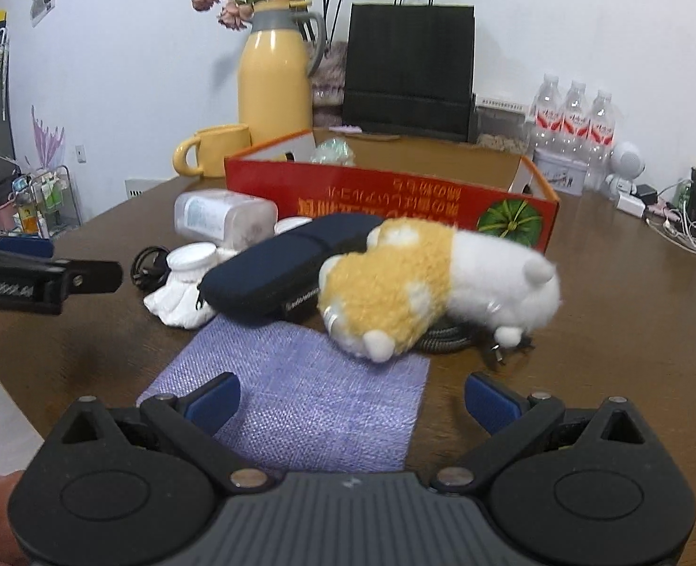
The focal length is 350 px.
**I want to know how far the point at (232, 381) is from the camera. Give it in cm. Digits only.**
12.2

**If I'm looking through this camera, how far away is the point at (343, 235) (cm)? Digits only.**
23.6

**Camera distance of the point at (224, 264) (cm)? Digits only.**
22.2

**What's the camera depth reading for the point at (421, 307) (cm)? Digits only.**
16.8

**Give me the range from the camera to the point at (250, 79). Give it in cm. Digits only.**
51.8

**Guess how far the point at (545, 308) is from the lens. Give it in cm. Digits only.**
15.7

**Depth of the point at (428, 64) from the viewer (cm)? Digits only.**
55.1

